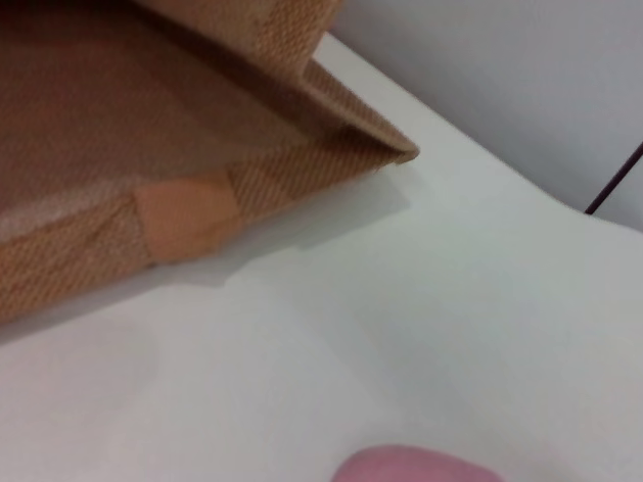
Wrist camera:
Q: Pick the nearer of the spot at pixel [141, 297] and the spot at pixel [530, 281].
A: I'd say the spot at pixel [141, 297].
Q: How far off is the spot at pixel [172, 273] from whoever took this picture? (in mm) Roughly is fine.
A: Estimated at 276 mm.
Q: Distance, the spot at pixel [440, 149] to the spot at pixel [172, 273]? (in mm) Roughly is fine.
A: Approximately 180 mm.
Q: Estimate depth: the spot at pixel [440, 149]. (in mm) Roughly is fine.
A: Close to 370 mm.
